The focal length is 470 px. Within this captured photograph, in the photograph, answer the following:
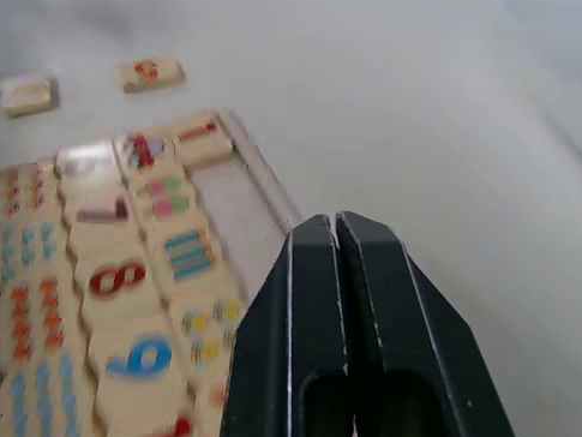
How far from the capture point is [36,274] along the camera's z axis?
0.184 metres

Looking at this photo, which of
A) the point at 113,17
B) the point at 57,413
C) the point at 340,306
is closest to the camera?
the point at 340,306

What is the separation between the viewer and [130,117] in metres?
0.262

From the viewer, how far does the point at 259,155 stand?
0.784 feet

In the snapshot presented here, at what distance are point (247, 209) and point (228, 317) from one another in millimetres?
57

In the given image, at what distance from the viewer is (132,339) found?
0.542ft

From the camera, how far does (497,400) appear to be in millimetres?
58

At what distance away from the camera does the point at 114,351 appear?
16.2 cm

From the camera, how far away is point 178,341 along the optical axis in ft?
0.542

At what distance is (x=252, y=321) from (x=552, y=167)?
21.8 centimetres

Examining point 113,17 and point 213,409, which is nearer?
point 213,409

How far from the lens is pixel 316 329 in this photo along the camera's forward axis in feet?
0.207

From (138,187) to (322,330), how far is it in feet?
0.570

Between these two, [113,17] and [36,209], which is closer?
[36,209]

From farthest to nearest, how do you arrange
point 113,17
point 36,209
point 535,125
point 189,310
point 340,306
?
point 113,17 > point 535,125 > point 36,209 > point 189,310 > point 340,306

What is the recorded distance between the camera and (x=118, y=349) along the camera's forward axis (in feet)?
0.533

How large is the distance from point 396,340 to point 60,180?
8.06 inches

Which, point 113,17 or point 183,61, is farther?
point 113,17

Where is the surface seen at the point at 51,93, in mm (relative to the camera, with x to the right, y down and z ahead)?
(-144, -75, 276)

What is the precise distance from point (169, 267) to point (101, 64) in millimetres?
183

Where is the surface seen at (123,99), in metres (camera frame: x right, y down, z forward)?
(-0.100, -0.071, 0.275)

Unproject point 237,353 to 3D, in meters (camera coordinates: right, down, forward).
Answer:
(-0.007, 0.018, 0.064)

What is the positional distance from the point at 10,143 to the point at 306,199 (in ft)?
0.536
